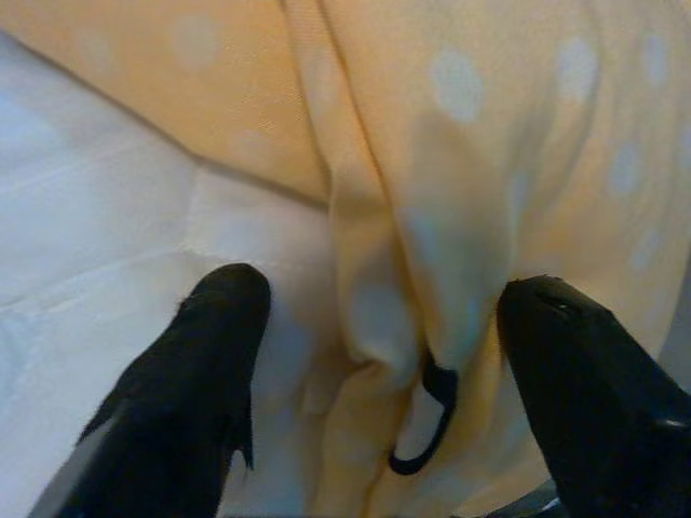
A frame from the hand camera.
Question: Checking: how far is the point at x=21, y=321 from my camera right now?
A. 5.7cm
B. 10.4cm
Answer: B. 10.4cm

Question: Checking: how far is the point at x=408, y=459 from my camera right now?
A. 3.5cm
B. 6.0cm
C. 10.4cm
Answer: C. 10.4cm

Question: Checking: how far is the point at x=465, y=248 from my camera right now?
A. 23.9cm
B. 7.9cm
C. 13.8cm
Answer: B. 7.9cm

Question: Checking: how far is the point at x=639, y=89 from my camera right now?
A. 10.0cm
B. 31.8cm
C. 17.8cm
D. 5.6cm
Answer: A. 10.0cm

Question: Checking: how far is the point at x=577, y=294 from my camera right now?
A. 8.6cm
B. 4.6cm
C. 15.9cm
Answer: A. 8.6cm

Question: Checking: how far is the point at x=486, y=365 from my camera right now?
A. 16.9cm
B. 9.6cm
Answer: B. 9.6cm

